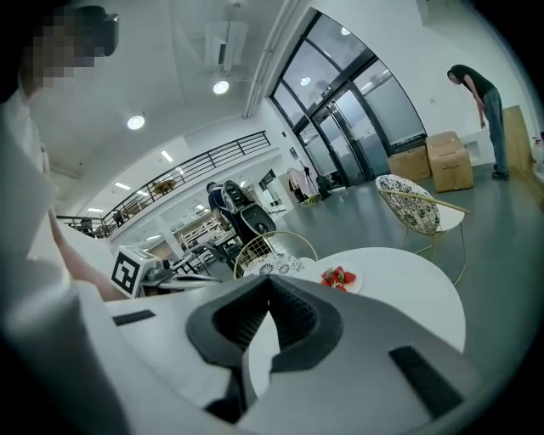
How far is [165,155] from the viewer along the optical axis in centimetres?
353.2

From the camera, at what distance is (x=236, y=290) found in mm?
73

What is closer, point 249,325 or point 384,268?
point 249,325

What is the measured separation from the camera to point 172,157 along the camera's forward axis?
3.717 meters

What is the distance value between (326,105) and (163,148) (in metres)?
5.385

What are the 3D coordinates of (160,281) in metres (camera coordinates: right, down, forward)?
(-0.184, 0.108, 0.160)

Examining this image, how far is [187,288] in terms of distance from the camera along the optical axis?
16.4 cm

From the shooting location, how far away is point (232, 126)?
4.442 meters

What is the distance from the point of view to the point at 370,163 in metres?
2.847

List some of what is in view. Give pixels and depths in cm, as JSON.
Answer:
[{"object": "strawberries", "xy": [339, 276], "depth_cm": 23.3}]

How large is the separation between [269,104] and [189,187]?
4020 millimetres

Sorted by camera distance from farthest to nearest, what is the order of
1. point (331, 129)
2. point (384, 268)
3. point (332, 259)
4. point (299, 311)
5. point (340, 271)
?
point (331, 129) > point (332, 259) > point (340, 271) > point (384, 268) > point (299, 311)

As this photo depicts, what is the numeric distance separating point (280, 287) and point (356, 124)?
4.002 m

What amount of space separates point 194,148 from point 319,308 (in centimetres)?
533.2

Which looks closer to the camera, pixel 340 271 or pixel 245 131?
pixel 340 271

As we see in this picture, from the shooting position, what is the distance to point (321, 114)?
305.0 cm

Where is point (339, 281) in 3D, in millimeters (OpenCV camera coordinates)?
(134, 130, 222)

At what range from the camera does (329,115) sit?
9.522ft
